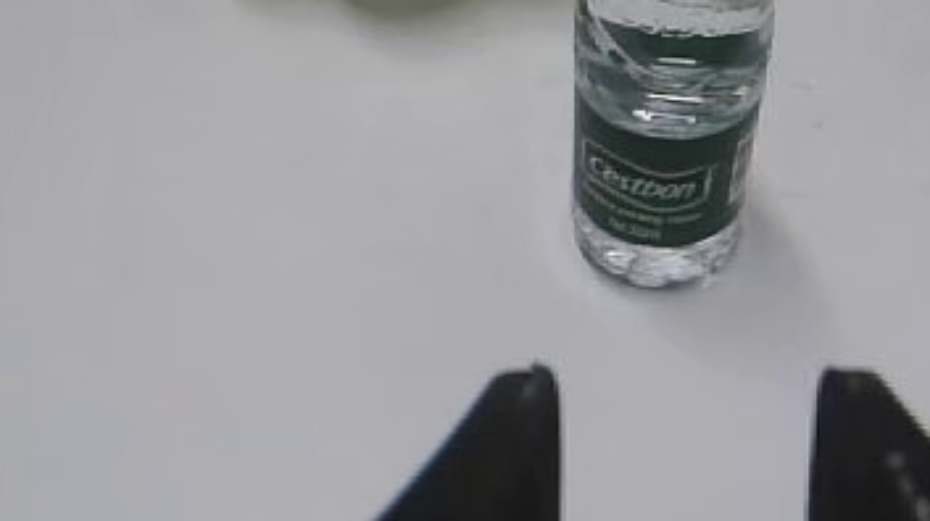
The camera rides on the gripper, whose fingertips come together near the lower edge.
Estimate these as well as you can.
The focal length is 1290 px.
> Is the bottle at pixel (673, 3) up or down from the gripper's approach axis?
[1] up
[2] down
2
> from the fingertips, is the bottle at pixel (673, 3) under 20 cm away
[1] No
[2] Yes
1
